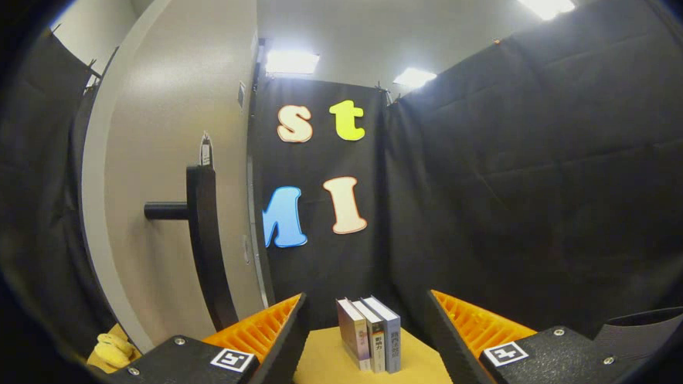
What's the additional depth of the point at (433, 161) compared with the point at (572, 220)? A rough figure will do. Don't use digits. Five hundred fifty-one millimetres
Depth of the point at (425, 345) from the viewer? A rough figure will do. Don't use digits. Six hundred twenty-one millimetres
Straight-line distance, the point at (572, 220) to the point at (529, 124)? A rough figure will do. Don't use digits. Three hundred seventy-eight millimetres
